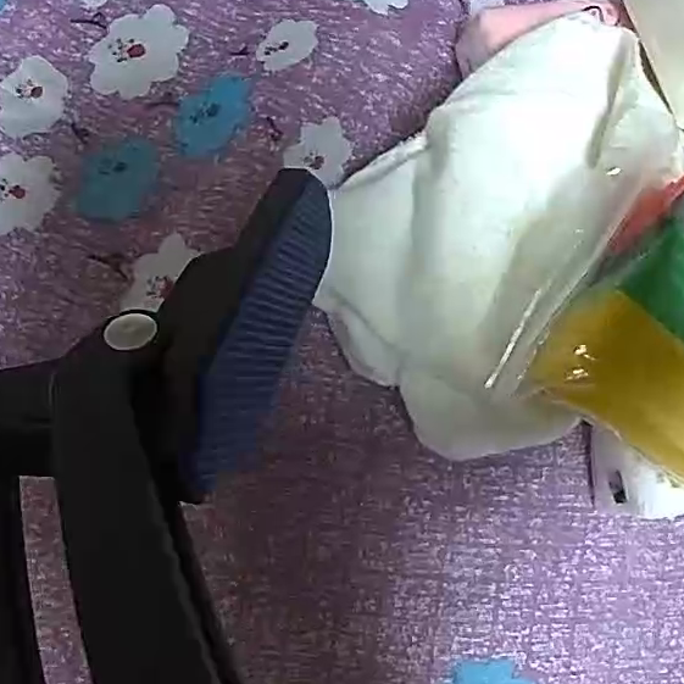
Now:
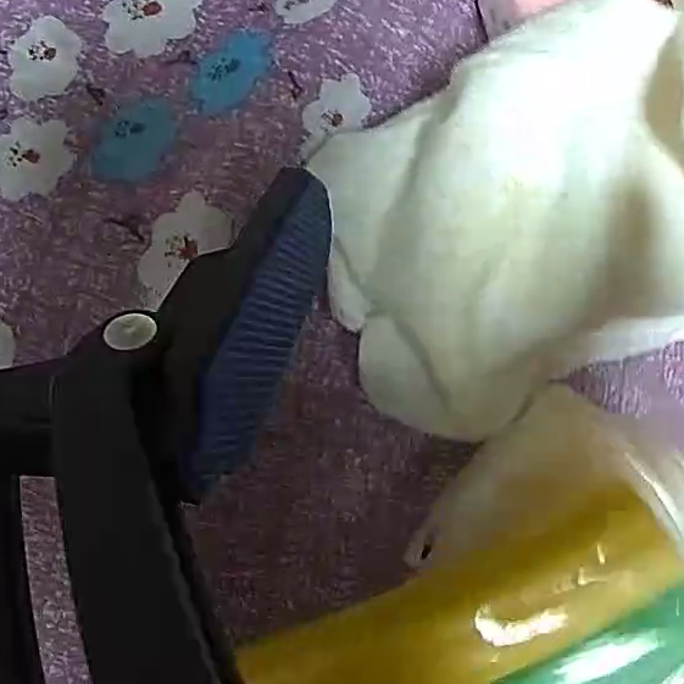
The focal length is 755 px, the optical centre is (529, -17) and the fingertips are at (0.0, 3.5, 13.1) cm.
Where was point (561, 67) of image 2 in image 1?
[535, 113]
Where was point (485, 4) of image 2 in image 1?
[462, 51]
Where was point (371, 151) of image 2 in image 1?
[354, 194]
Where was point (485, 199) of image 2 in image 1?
[465, 235]
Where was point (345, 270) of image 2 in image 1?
[334, 301]
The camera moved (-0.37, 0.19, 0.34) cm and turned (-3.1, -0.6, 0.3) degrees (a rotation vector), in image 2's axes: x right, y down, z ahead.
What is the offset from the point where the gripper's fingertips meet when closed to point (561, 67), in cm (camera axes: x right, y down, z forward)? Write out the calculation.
In image 1: (535, 113)
Lens distortion: small
With the camera's turn undone = (535, 113) rotated by (3.1, 0.6, -0.3) degrees = (543, 71)
Parallax in x = 543 − 561 = -18 px
Pixels from centre = 543 − 529 = 14 px
Depth = (focal length × move right − pixels from centre × move ahead) / parallax = (755 × (-0.37) − 14 × 0.34) / (-18) = (-279.35 − 4.76) / (-18) = -284.11 / (-18) = 15.8 cm
Right of the camera = (x − centre x) × depth / focal length = (561 − 529) × 15.8 / 755 = 0.7 cm
Down from the camera = (y − centre y) × depth / focal length = (67 − (-17)) × 15.8 / 755 = 1.8 cm
From the fingertips = (right, down, depth) − fingertips = (0.7, 1.8, 15.8) − (0.0, 3.5, 13.1) = (0.7, -1.7, 2.7) cm
Between the fingers? no
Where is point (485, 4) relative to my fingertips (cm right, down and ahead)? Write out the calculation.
In image 1: (462, 51)
Lens distortion: small
With the camera's turn undone = (462, 51) rotated by (3.1, 0.6, -0.3) degrees = (470, 10)
Parallax in x = 470 − 485 = -15 px
Pixels from centre = 470 − 529 = -59 px
Depth = (focal length × move right − pixels from centre × move ahead) / parallax = (755 × (-0.37) − (-59) × 0.34) / (-15) = (-279.35 − (-20.06)) / (-15) = -259.29 / (-15) = 17.3 cm
Right of the camera = (x − centre x) × depth / focal length = (485 − 529) × 17.3 / 755 = -1.0 cm
Down from the camera = (y − centre y) × depth / focal length = (4 − (-17)) × 17.3 / 755 = 0.5 cm
From the fingertips = (right, down, depth) − fingertips = (-1.0, 0.5, 17.3) − (0.0, 3.5, 13.1) = (-1.0, -3.0, 4.2) cm
Between the fingers? no
